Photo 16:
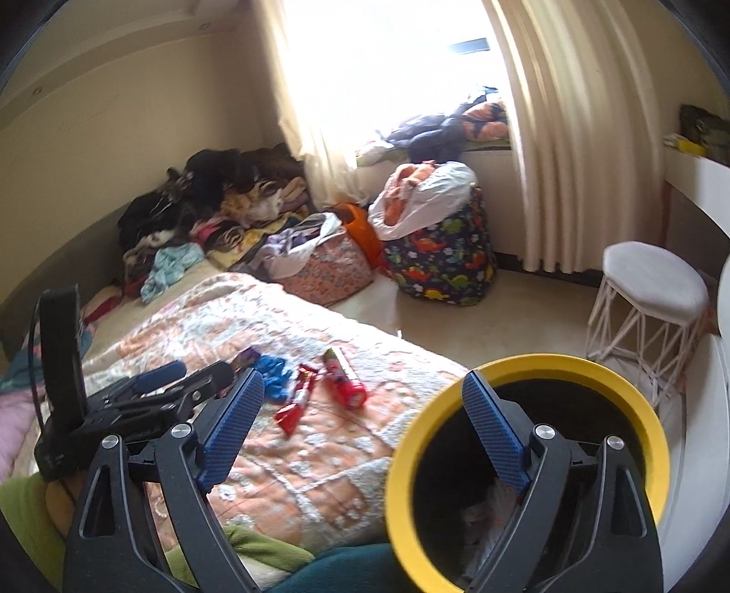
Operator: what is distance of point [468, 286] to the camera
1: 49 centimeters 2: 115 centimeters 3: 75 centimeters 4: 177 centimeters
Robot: 2
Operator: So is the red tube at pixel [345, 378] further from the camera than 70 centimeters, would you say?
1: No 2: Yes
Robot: 1
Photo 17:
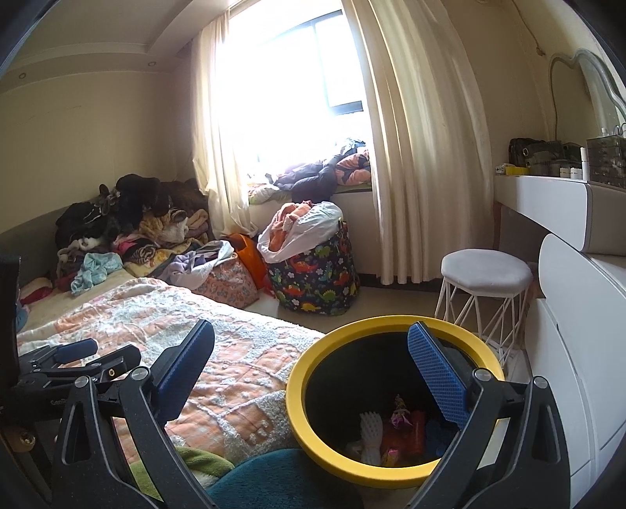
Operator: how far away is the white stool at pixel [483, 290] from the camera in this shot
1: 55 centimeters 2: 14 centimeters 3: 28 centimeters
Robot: 1
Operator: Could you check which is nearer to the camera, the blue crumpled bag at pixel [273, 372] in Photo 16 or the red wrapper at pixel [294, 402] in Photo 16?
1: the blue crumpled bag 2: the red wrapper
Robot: 2
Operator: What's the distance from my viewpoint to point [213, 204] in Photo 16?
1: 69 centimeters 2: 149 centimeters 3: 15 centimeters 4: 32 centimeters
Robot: 2
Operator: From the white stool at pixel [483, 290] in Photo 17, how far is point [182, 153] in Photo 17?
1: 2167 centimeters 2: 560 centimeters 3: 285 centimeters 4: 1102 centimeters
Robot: 3
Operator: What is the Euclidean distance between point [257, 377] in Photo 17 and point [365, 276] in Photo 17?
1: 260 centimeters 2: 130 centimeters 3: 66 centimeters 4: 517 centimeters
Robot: 2
